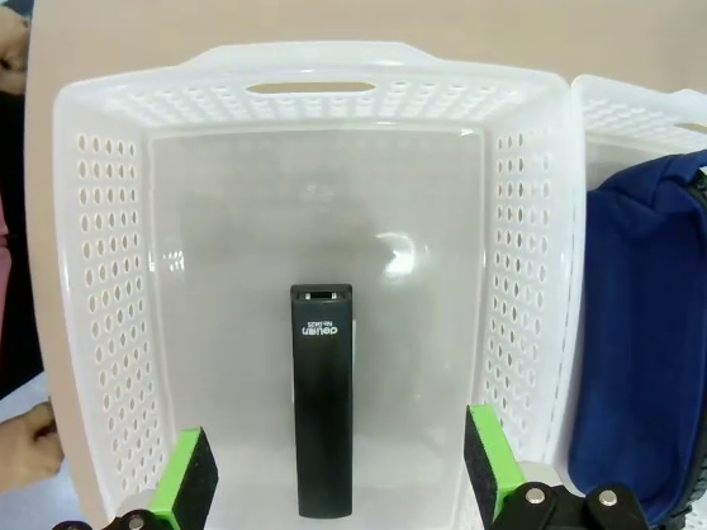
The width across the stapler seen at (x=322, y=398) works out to 28 millimeters.
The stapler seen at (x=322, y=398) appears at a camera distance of 214 millimeters.
